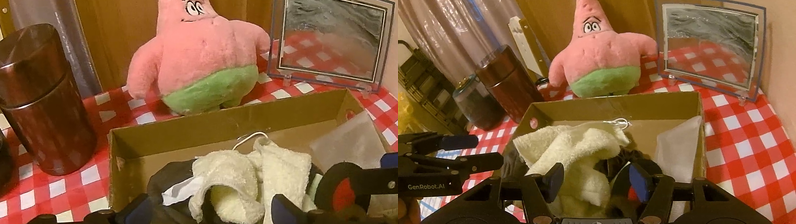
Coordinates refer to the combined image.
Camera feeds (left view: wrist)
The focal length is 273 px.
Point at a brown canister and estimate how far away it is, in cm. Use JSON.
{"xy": [41, 106], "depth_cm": 27.5}
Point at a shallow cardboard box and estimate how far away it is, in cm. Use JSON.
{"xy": [220, 124], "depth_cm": 36.0}
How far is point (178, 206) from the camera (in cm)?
24.1
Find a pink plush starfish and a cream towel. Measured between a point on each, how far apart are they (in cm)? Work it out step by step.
Pink plush starfish: at (198, 48), depth ≈ 34.0 cm
Cream towel: at (249, 172), depth ≈ 22.9 cm
Gap in the image plane ≈ 15.1 cm
Depth gap = 34.0 - 22.9 = 11.1 cm
Straight-line distance = √(gap in the image plane² + depth gap²) = √(15.1² + 11.1²) = 18.7 cm
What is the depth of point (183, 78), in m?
0.352
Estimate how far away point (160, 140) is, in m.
0.356
